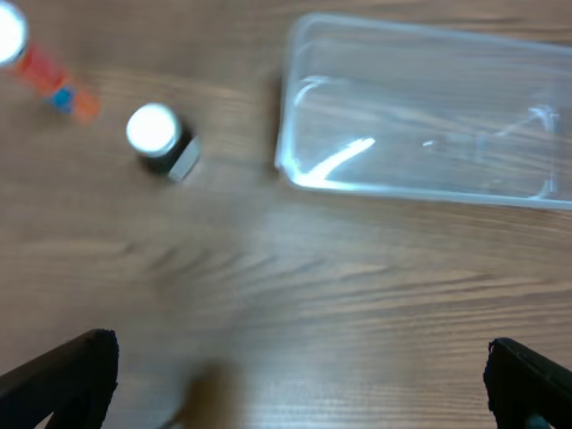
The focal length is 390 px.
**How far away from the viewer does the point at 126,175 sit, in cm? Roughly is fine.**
36cm.

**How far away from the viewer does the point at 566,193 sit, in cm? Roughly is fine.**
41cm.

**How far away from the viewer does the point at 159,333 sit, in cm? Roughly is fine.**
36cm.

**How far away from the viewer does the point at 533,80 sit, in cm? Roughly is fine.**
41cm.

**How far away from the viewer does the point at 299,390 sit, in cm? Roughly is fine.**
37cm.

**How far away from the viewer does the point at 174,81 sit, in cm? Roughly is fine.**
37cm.

